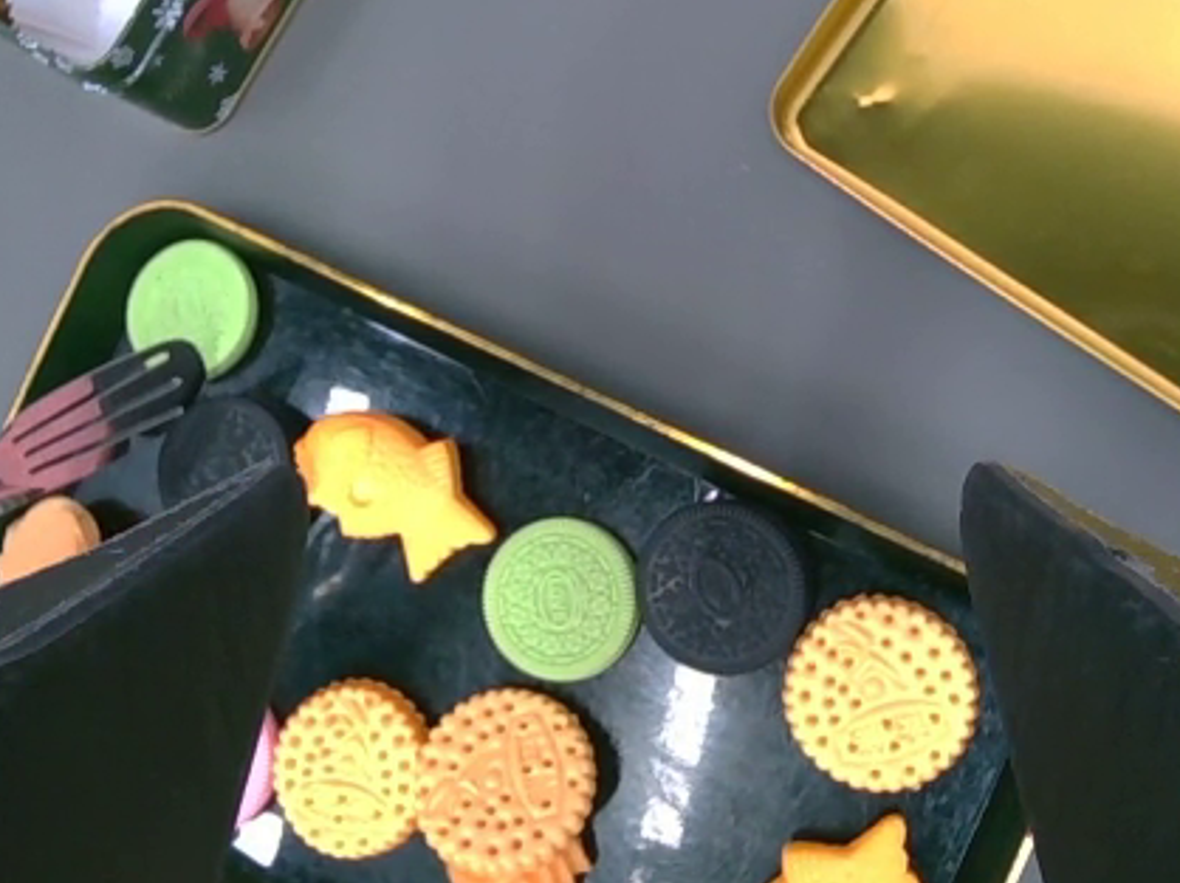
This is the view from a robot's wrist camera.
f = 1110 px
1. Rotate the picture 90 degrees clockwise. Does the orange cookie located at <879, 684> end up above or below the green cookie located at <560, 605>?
below
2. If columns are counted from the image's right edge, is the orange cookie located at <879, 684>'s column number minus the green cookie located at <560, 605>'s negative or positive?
negative
